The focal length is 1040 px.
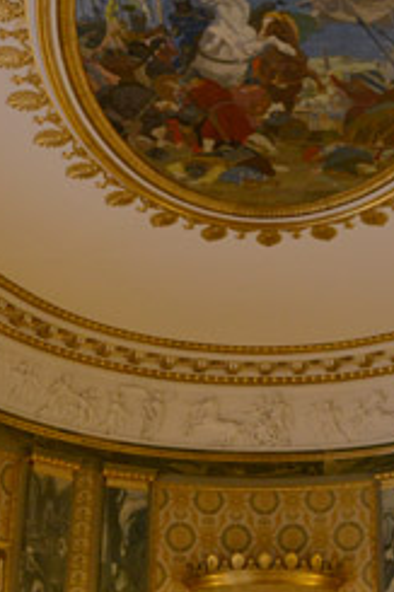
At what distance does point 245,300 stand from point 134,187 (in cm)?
295

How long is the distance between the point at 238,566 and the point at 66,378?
3.68 m

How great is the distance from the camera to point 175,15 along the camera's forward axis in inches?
390

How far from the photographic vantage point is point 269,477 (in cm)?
1573

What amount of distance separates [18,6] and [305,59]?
2839mm

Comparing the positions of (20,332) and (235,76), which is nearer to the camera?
(235,76)

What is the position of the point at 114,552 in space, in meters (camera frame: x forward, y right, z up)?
(14.66, -1.17, -3.64)

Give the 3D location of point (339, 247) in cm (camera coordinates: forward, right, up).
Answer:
(1295, 178, 60)

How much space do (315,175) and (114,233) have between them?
99.4 inches

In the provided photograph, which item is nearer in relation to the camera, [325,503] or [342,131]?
[342,131]

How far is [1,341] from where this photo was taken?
14336 millimetres

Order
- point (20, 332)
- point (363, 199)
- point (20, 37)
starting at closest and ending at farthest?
point (20, 37) < point (363, 199) < point (20, 332)

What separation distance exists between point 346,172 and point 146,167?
225 centimetres

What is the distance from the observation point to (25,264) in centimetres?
1317

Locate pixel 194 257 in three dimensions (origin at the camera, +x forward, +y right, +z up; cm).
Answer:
(1321, -2, 48)

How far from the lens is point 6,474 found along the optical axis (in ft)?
46.6

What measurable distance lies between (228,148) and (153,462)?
18.9 ft

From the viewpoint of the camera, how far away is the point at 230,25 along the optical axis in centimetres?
1005

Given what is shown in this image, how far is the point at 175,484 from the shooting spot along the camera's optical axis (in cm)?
1560

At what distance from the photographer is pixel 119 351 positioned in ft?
49.9

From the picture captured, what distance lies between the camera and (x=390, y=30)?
10011mm

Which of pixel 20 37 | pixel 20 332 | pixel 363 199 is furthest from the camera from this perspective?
pixel 20 332

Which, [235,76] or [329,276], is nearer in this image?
[235,76]
